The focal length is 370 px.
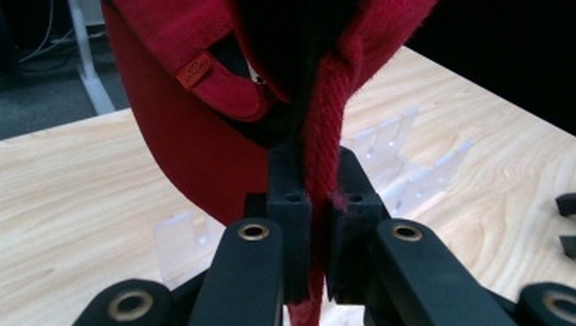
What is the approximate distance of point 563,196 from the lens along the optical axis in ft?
1.28

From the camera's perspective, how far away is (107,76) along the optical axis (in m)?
1.55

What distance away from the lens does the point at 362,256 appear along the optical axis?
0.08 metres

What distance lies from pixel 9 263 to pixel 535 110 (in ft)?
2.57

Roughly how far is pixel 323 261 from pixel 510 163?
0.45 m

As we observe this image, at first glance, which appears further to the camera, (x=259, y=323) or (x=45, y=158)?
(x=45, y=158)

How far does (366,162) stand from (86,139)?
0.963 feet

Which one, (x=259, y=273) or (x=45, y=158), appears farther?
(x=45, y=158)

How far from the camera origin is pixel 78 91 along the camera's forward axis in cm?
147.2

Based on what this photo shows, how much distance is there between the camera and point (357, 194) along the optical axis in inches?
3.31

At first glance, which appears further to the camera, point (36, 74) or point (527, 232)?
point (36, 74)

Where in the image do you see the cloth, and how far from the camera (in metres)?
[319, 160], 0.083 metres

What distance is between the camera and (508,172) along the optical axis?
0.45 meters

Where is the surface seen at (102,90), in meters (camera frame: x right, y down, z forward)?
(-0.749, -0.294, 1.446)

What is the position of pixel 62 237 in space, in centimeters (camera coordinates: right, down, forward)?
(-18.3, 6.1, 29.2)

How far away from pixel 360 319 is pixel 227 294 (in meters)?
0.26

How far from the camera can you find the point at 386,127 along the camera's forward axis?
373mm

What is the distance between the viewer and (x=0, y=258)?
0.27m
